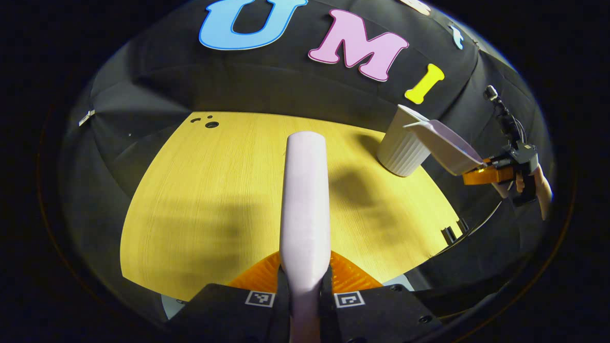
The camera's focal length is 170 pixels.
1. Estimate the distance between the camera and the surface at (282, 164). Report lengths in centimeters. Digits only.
44.4
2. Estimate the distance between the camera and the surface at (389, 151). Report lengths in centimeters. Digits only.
53.4
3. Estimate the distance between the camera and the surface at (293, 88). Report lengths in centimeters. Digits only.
54.1
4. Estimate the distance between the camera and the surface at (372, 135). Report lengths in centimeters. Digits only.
76.3
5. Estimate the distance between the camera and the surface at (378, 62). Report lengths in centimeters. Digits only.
43.9
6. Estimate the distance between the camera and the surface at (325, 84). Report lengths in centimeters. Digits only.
53.8
